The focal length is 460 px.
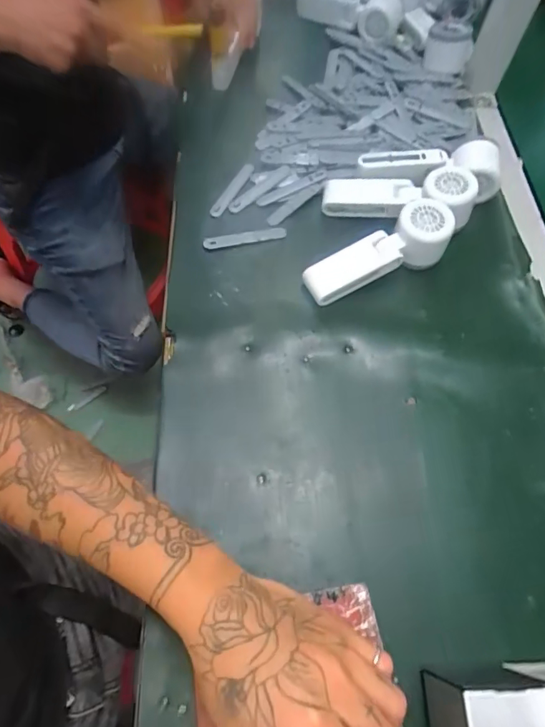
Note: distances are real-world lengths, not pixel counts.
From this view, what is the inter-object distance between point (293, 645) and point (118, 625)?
1.025 ft

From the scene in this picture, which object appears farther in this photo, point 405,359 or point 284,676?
point 405,359

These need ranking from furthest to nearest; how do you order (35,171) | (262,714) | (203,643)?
(35,171), (203,643), (262,714)

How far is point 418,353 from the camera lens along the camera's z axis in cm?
46.0

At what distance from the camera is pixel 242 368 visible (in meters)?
0.450

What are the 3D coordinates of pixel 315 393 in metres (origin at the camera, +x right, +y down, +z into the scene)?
(0.042, 0.029, 0.443)

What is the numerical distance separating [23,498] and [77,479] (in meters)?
0.040

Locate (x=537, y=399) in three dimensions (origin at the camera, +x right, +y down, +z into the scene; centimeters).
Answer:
(25.9, 3.6, 44.4)

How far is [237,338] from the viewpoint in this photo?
0.461 m

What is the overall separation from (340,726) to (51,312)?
0.976m

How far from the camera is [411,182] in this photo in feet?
1.744

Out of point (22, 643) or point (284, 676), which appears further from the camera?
point (22, 643)

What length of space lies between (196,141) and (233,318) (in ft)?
1.838

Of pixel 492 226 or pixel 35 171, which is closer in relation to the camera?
pixel 492 226

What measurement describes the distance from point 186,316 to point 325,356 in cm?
14.9

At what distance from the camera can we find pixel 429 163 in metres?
0.535

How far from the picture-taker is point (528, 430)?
17.03 inches

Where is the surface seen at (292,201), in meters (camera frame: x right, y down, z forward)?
(0.024, -0.196, 0.549)

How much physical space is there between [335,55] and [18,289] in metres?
0.846

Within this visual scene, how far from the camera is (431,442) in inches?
16.86

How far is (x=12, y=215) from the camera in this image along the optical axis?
779 mm

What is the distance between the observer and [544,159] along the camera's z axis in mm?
779

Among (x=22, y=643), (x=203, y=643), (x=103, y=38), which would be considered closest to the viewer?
(x=203, y=643)
